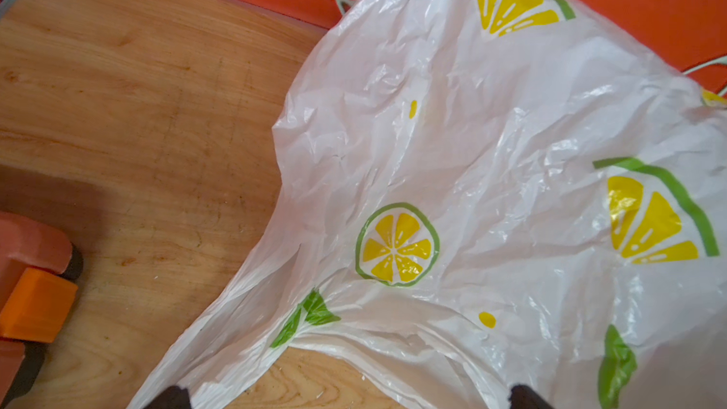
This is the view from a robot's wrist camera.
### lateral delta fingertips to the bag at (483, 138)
The left/right gap between the gripper fingers and the bag at (483, 138) measures 8.0 centimetres to the right.

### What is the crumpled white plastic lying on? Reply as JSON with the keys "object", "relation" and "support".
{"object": "crumpled white plastic", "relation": "on", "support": "wooden surface"}

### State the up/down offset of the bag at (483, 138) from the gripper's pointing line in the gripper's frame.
For the arm to point straight at the bag at (483, 138), its up/down shift in the gripper's own frame is 4.0 centimetres up.

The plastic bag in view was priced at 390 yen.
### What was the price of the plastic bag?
The plastic bag was priced at 390 yen.

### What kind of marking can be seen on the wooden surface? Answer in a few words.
Wood grain with small dark knots

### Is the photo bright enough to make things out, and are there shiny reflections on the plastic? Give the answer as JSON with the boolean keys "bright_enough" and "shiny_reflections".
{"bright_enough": true, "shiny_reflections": true}

